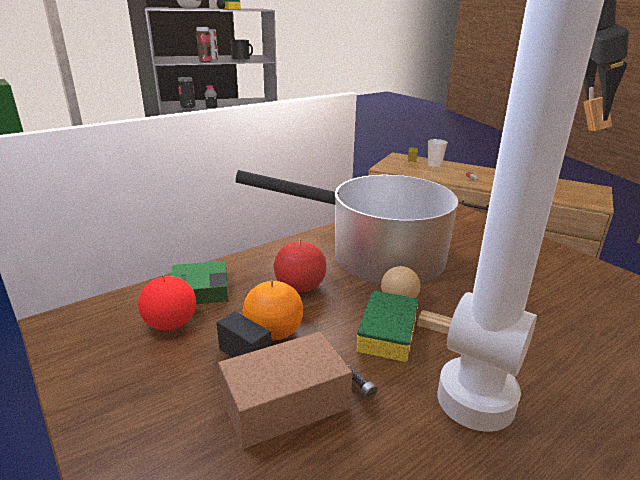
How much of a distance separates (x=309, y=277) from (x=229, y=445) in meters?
0.268

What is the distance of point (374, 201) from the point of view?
2.874 ft

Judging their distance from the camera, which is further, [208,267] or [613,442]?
[208,267]

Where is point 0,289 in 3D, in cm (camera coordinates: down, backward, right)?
(21.8, -205.4, -140.7)

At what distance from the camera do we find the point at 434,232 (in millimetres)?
706

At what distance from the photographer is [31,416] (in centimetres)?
143.9

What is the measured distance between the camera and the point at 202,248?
112.9cm

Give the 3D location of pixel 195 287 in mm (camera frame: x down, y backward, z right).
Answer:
(69, -674, -180)

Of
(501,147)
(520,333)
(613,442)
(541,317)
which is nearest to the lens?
(501,147)

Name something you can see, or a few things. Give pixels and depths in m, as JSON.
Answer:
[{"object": "bolt", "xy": [365, 387], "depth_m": 0.519}, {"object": "block", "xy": [434, 321], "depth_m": 0.632}]

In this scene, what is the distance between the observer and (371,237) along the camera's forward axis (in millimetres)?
709

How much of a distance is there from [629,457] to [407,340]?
9.66 inches

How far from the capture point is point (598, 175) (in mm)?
3531

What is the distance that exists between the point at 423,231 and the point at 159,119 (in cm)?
59.3

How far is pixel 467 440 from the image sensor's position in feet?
1.572

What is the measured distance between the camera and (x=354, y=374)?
0.542 metres

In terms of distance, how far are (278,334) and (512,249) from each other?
0.305m

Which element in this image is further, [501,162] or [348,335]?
[348,335]
